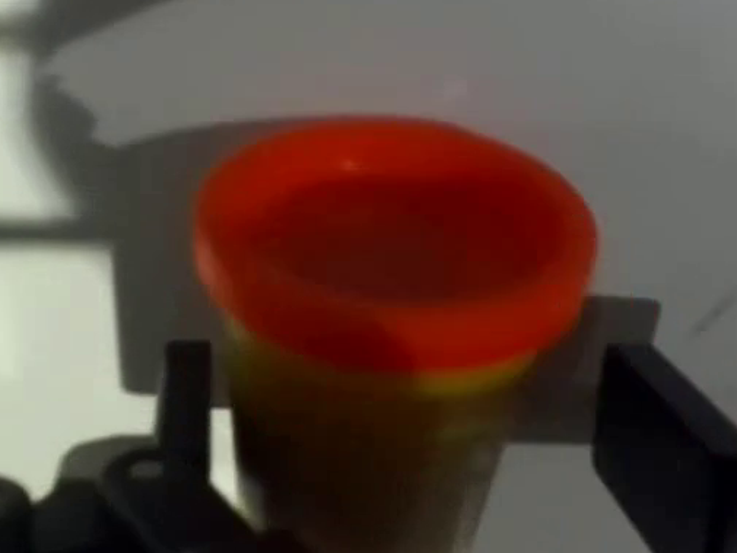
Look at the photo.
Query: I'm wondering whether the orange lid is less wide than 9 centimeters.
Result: yep
